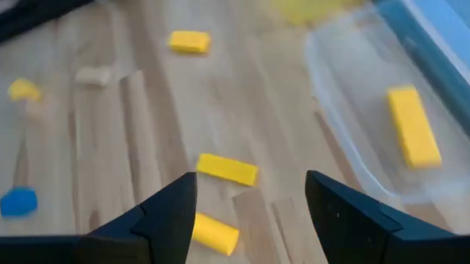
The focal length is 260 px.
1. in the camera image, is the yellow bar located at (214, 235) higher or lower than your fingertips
Lower
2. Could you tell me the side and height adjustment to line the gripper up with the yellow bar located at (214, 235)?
2.7 cm to the left and 14.9 cm down
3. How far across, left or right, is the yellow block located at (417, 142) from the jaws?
19.1 cm to the right
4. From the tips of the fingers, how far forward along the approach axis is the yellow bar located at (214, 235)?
Approximately 13.7 cm
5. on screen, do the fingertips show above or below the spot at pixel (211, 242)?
Above
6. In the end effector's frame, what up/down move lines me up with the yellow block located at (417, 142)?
4.5 cm down
